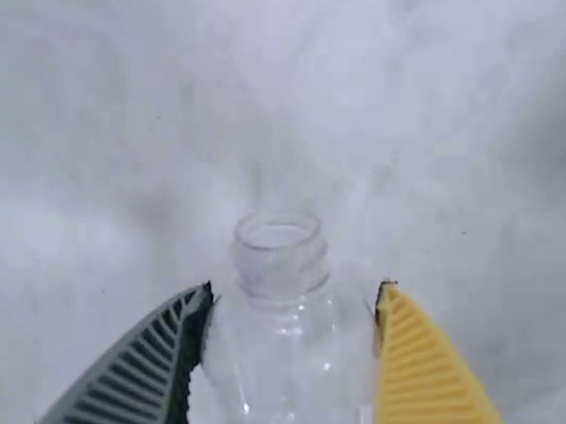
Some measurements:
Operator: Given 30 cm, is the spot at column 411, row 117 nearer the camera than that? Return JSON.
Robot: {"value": true}
